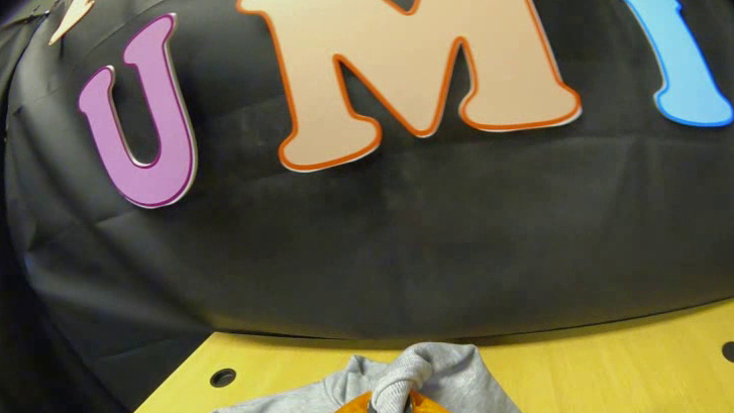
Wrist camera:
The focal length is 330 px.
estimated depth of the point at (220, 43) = 36.1 cm
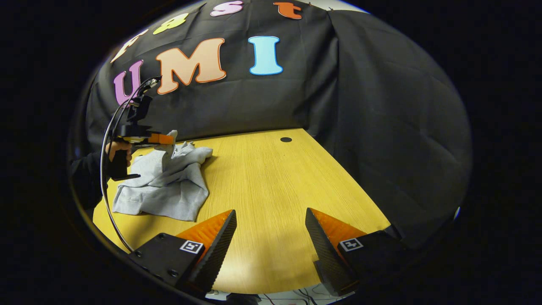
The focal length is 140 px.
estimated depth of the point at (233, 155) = 53.0 cm
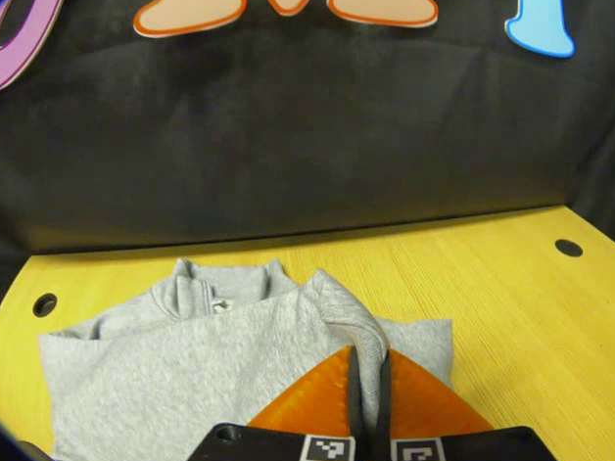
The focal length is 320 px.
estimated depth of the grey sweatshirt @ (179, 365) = 24.7 cm
